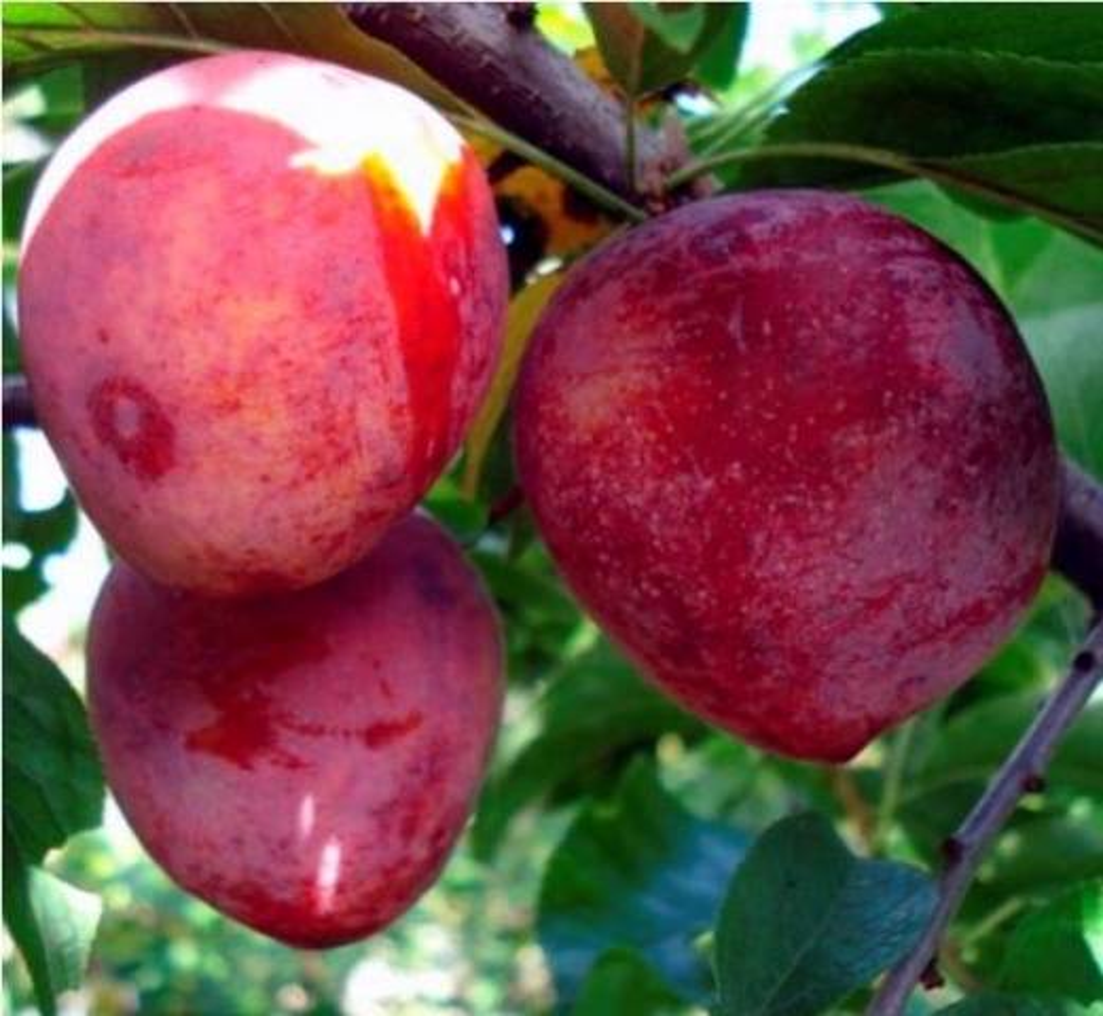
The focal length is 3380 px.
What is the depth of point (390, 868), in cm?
36.7
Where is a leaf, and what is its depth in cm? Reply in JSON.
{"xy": [636, 885], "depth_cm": 51.0}
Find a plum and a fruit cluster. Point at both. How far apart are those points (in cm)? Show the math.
Plum: at (790, 462), depth: about 33.2 cm
Fruit cluster: at (646, 460), depth: about 33.6 cm
Offset in the image plane: about 1.4 cm
Depth offset = 33.6 - 33.2 = 0.4 cm
Total distance = sqrt(offset in the image plane^2 + depth offset^2) = sqrt(1.4^2 + 0.4^2) = 1.5 cm
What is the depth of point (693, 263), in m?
0.341
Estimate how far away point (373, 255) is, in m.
0.308
